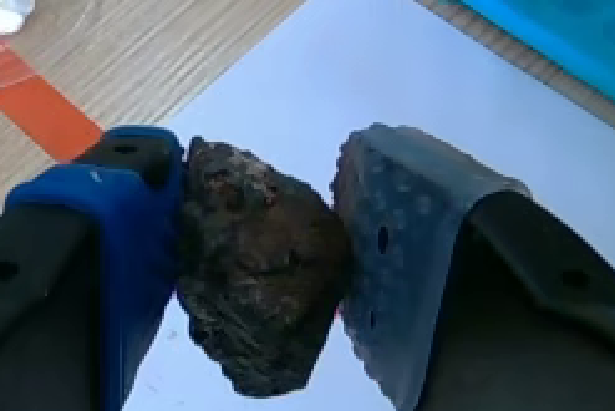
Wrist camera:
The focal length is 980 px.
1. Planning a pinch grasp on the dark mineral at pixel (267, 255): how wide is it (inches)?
Maybe 0.9 inches.
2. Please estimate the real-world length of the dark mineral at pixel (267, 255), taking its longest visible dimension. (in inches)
My estimate is 1.3 inches.
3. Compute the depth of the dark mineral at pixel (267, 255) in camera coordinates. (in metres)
Looks like 0.137 metres.
